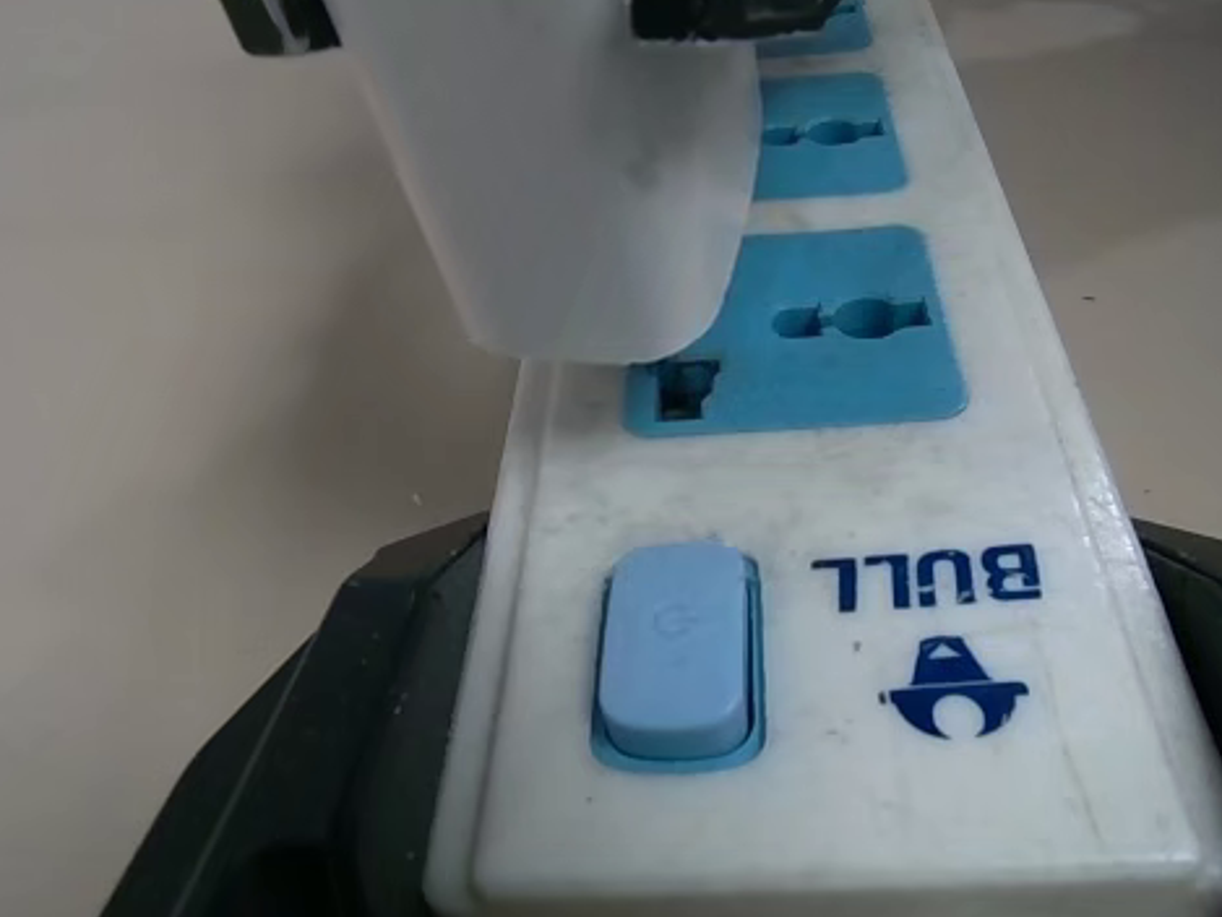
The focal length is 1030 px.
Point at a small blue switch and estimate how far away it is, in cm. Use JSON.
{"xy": [681, 644], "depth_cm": 7.6}
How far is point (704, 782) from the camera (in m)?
0.07
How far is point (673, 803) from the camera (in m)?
0.07
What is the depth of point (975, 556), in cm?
8.3
